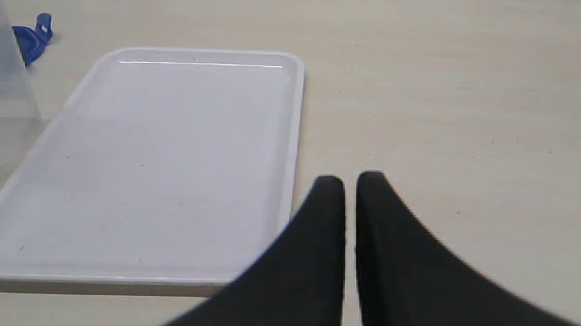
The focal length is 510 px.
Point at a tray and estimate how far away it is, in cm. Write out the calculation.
Pixel: (157, 180)
Edges: (21, 164), (295, 169)
Span in the image = sqrt((295 - 21)^2 + (169 - 164)^2) = 274 px
Physical span: about 20.8 cm
Distance from the camera = focal length * physical span / span in the image = 510 * 20.8 / 274 = 38.7 cm
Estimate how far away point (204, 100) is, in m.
0.469
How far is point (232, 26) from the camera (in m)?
0.592
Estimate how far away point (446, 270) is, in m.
0.073
